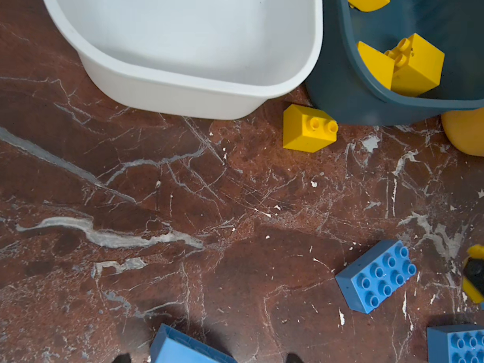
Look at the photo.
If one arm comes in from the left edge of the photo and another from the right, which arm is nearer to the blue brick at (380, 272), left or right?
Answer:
Right
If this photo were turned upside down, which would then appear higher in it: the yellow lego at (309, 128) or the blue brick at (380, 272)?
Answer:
The blue brick
